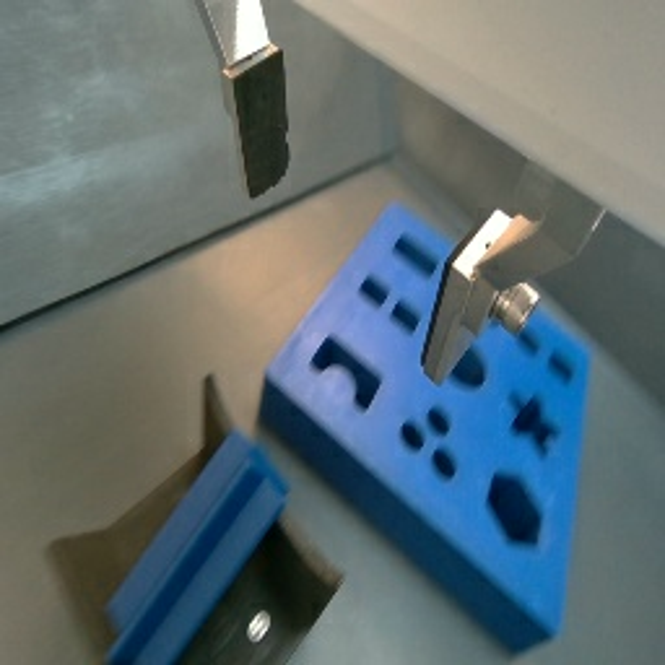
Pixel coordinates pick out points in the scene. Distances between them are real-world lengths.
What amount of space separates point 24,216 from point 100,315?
0.252 feet

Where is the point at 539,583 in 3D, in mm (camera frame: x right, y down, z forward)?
(139, 123, 262)

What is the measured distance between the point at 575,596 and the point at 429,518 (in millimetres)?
155

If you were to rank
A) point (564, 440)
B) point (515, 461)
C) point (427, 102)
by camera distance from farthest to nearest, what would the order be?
point (427, 102) → point (564, 440) → point (515, 461)

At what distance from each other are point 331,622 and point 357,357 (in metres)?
0.141

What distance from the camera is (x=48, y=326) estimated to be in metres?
0.321

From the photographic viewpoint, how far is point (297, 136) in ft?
1.566

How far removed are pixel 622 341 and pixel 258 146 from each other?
0.487 meters

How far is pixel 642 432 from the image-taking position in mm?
431

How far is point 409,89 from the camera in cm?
56.0

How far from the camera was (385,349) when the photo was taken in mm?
330

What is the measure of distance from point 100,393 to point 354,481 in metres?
0.197

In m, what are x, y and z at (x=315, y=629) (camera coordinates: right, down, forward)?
(-0.006, 0.145, 0.262)

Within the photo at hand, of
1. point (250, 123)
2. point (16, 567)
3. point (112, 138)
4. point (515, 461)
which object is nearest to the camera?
point (250, 123)

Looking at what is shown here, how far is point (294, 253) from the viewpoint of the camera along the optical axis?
435mm

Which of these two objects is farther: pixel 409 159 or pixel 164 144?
pixel 409 159

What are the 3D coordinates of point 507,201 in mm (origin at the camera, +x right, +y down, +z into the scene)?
(230, -124, 508)

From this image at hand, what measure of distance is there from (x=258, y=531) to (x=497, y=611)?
0.569 ft

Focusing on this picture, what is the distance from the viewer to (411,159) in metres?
0.578

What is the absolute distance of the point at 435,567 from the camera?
284 mm

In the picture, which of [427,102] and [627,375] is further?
[427,102]

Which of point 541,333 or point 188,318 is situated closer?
point 188,318

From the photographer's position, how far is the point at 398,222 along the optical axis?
423mm
